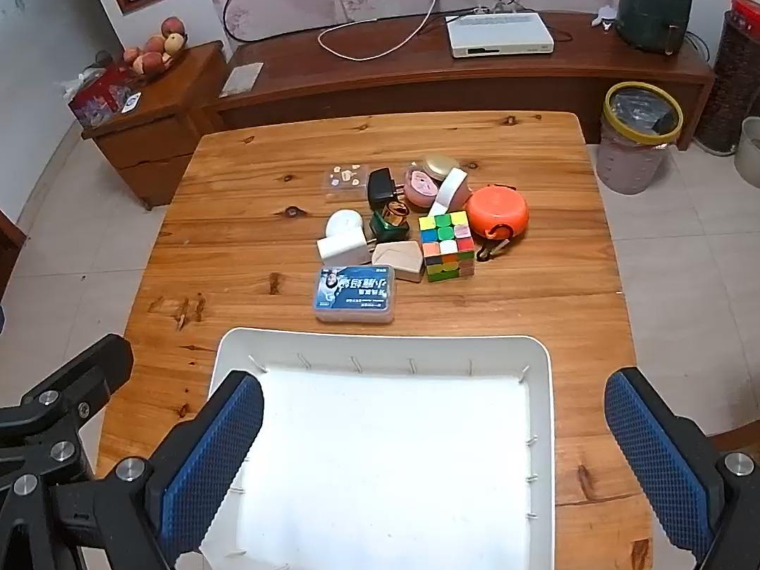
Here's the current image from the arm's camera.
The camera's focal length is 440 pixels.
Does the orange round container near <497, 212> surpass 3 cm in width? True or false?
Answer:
True.
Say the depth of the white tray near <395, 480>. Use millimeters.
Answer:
381
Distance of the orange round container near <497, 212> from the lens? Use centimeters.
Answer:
49.0
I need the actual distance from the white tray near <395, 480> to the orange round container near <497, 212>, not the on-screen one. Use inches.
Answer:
12.1
